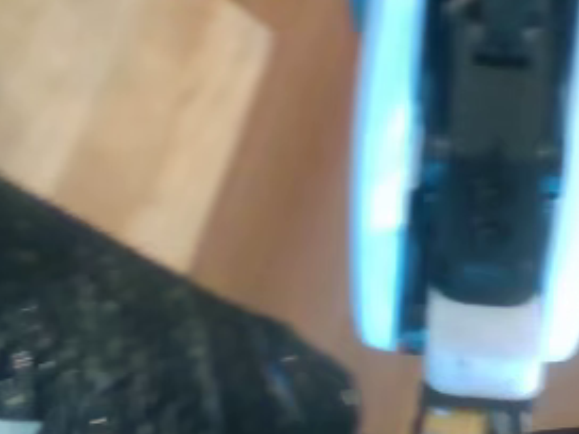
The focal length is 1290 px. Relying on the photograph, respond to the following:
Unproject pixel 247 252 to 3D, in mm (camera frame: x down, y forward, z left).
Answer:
(41, 1537, 48)

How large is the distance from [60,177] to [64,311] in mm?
142

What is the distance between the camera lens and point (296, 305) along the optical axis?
5.154 ft

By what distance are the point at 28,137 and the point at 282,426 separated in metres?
0.199

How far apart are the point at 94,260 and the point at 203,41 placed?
0.227m

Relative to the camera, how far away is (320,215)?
5.286ft

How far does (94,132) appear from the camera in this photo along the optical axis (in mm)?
710

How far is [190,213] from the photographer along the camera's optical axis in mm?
741

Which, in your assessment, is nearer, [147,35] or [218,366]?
[218,366]

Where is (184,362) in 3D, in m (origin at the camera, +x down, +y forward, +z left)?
(0.065, 0.599, 0.047)

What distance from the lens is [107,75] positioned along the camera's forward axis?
0.722 m

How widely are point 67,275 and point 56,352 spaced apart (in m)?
0.032

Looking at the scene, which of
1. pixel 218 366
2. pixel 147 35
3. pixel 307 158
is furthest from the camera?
pixel 307 158

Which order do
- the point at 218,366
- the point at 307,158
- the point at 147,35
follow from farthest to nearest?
the point at 307,158
the point at 147,35
the point at 218,366

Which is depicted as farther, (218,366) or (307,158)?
(307,158)

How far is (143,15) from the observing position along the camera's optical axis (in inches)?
29.30

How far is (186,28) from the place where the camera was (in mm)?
761

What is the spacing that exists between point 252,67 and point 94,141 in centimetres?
12.2

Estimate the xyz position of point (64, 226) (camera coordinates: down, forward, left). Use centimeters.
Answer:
(0.4, 57.3, 9.5)

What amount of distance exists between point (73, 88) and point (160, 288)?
159 millimetres

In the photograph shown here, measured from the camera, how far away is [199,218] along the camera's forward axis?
0.745m

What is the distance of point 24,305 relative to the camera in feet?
1.821
